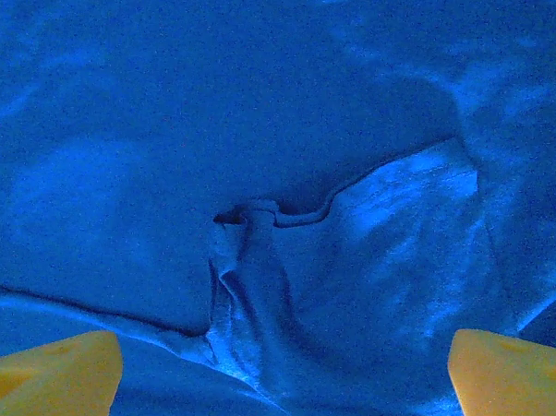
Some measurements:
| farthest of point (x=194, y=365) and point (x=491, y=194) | point (x=194, y=365) |
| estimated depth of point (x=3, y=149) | 10 inches |
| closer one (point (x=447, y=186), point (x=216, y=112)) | point (x=447, y=186) |
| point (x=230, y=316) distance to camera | 8 inches |
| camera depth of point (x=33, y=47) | 9 inches |
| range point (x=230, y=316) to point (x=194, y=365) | 2 inches |
